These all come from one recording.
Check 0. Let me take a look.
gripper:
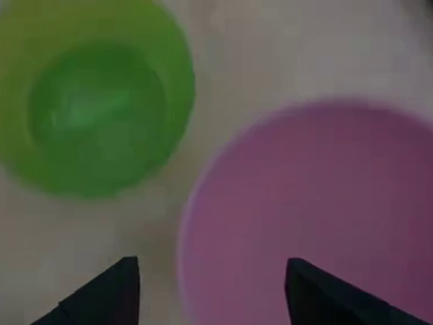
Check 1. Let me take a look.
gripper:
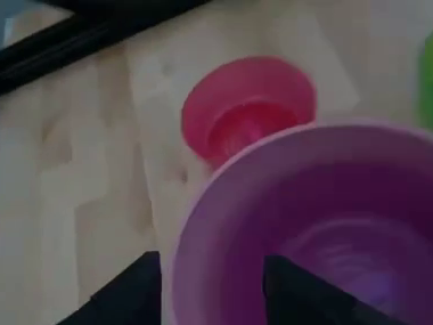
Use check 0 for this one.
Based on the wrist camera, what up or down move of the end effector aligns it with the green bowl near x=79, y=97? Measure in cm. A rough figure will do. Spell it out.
Up by four centimetres.
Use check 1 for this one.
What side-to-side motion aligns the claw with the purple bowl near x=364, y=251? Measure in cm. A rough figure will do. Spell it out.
Right by ten centimetres.
